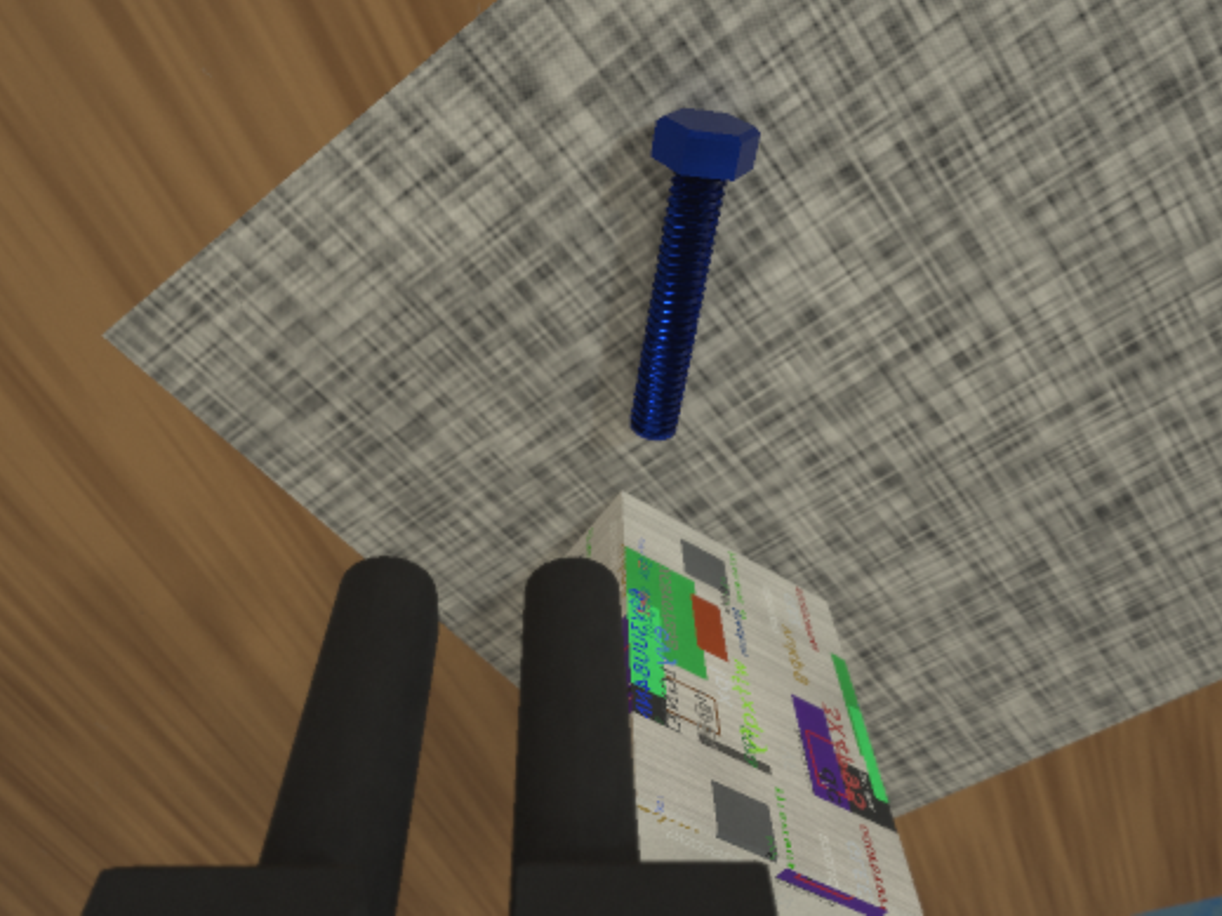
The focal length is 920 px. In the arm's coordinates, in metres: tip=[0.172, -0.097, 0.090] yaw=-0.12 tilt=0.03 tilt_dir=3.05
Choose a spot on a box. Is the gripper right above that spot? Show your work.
Box: pixel (745, 721)
Going straight down, the gripper lands at: (522, 312)
Offset right in the image ≈ 0.052 m
Offset up in the image ≈ -0.068 m
Image right, in the arm's axes = (cos(yaw), sin(yaw)) = (cos(-0.12), sin(-0.12)) = (0.993, -0.120)
Image up, in the arm's axes = (-sin(yaw), cos(yaw)) = (0.120, 0.993)
Move = offset right * image right + offset up * image up = 0.052 * (0.993, -0.120) + (-0.068) * (0.120, 0.993) = (0.043, -0.074) m
Target = tip + move = (0.172, -0.097) + (0.043, -0.074) = (0.215, -0.171) m
Length of the move = sqrt(0.043^2 + (-0.074)^2) = 0.086 m
Lined up (within 0.02 m)? 0.086 >= 0.02, so no
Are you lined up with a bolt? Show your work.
Bolt: pixel (686, 253)
Going straight down, the gripper lands at: (522, 312)
Offset right in the image ≈ 0.036 m
Offset up in the image ≈ 0.022 m
Image right, in the arm's axes = (cos(yaw), sin(yaw)) = (cos(-0.12), sin(-0.12)) = (0.993, -0.120)
Image up, in the arm's axes = (-sin(yaw), cos(yaw)) = (0.120, 0.993)
Move = offset right * image right + offset up * image up = 0.036 * (0.993, -0.120) + 0.022 * (0.120, 0.993) = (0.038, 0.018) m
Target = tip + move = (0.172, -0.097) + (0.038, 0.018) = (0.210, -0.079) m
Length of the move = sqrt(0.038^2 + 0.018^2) = 0.042 m
Lined up (within 0.02 m)? 0.042 >= 0.02, so no
